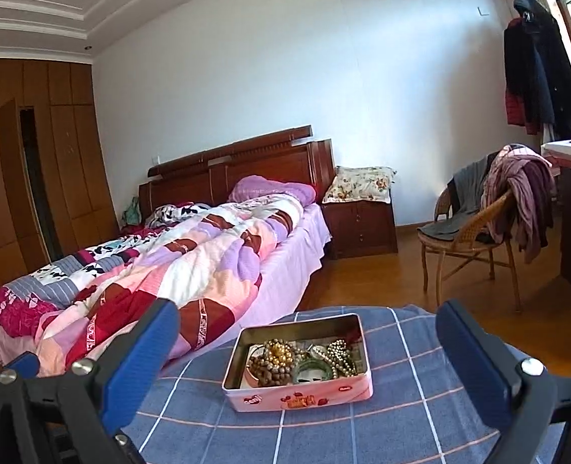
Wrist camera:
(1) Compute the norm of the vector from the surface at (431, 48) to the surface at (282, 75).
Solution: 1.33 metres
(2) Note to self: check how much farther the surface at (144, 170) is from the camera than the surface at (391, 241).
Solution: 0.95 metres
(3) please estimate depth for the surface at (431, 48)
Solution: 2.04 metres
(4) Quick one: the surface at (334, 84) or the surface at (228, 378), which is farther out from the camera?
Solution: the surface at (334, 84)
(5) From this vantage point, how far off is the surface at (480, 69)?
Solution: 1.96 metres
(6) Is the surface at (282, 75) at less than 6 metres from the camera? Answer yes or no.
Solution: yes
